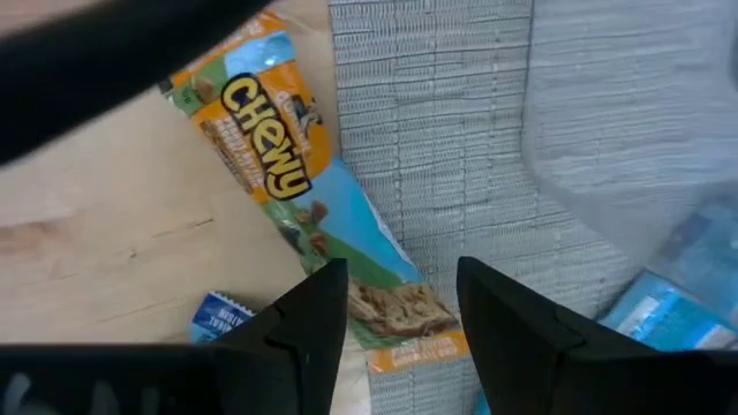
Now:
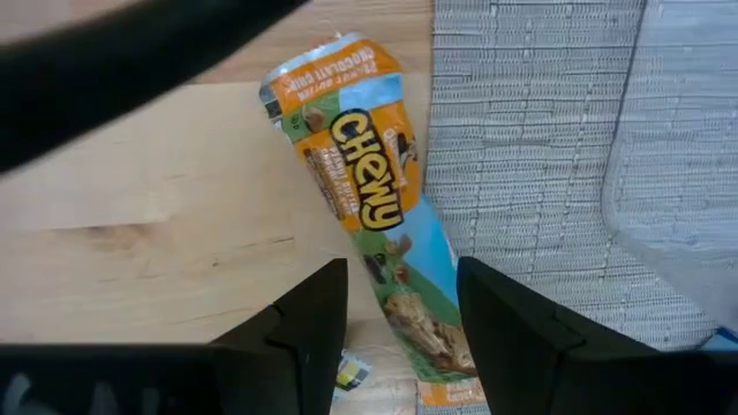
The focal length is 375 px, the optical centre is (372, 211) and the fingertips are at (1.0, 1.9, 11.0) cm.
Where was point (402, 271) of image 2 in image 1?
[319, 239]
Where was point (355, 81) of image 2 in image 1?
[240, 44]
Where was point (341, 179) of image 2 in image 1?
[241, 150]
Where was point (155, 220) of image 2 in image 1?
[59, 216]
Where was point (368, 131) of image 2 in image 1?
[259, 96]
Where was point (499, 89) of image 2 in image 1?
[405, 43]
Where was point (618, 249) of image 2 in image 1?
[545, 198]
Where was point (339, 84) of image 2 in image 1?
[224, 50]
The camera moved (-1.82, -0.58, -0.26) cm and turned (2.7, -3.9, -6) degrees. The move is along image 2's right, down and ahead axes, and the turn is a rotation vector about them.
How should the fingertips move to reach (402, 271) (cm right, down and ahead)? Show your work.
Match in image 1: (319, 239)
Lens distortion: small
Without the rotation = (319, 239) rotated by (-2.7, 3.9, 6) degrees = (341, 252)
Parallax in x = 341 − 402 = -61 px
Pixels from centre = 341 − 372 = -31 px
Depth = (focal length × move right − pixels from centre × move ahead) ÷ parallax = (375 × (-1.82) − (-31) × (-0.26)) ÷ (-61) = (-682.5 − 8.06) ÷ (-61) = -690.56 ÷ (-61) = 11.3 cm
Right of the camera = (x − centre x) × depth ÷ focal length = (402 − 372) × 11.3 ÷ 375 = 0.9 cm
Down from the camera = (y − centre y) × depth ÷ focal length = (271 − 211) × 11.3 ÷ 375 = 1.8 cm
Offset = (right, down, depth) − fingertips = (0.9, 1.8, 11.3) − (1.0, 1.9, 11.0) = (-0.1, -0.1, 0.3) cm
If I closed now, would that point be between the fingertips? yes
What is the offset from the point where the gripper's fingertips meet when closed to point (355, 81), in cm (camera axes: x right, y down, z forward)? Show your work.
Match in image 1: (240, 44)
Lens distortion: small
Without the rotation = (240, 44) rotated by (-2.7, 3.9, 6) degrees = (287, 57)
Parallax in x = 287 − 355 = -68 px
Pixels from centre = 287 − 372 = -85 px
Depth = (focal length × move right − pixels from centre × move ahead) ÷ parallax = (375 × (-1.82) − (-85) × (-0.26)) ÷ (-68) = (-682.5 − 22.1) ÷ (-68) = -704.6 ÷ (-68) = 10.4 cm
Right of the camera = (x − centre x) × depth ÷ focal length = (355 − 372) × 10.4 ÷ 375 = -0.5 cm
Down from the camera = (y − centre y) × depth ÷ focal length = (81 − 211) × 10.4 ÷ 375 = -3.6 cm
Offset = (right, down, depth) − fingertips = (-0.5, -3.6, 10.4) − (1.0, 1.9, 11.0) = (-1.5, -5.5, -0.6) cm
If I closed now, would that point be between the fingertips? no
